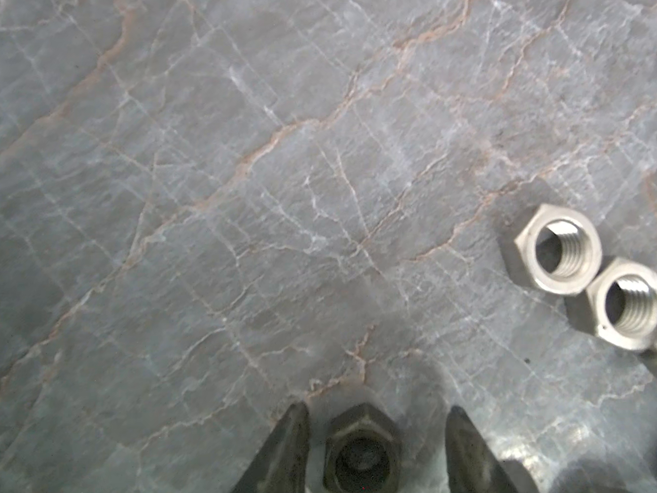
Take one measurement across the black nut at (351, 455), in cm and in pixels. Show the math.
Actual span ≈ 2.0 cm
Edge pixels: (325, 454), (400, 459)
Apparent span = √((400 − 325)² + (459 − 454)²) = 75 px
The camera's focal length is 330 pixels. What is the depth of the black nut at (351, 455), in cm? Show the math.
Depth = focal length × actual span / apparent span = 330 × 2.0 / 75 = 8.8 cm
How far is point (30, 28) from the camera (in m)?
0.097
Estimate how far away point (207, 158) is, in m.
0.098
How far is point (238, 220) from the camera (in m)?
0.097
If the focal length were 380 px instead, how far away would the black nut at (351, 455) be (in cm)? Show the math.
Depth = focal length × actual span / apparent span = 380 × 2.0 / 75 = 10.1 cm
